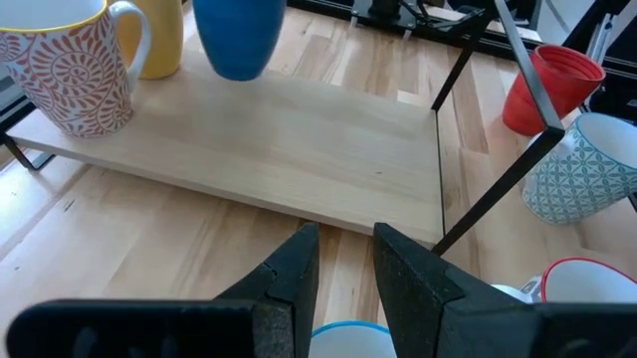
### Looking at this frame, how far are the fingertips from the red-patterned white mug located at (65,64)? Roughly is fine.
10 in

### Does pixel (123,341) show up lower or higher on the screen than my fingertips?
lower

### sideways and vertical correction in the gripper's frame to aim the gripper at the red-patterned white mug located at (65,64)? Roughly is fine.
left: 8 in, then up: 2 in

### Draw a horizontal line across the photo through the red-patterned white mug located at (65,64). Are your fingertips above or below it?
below

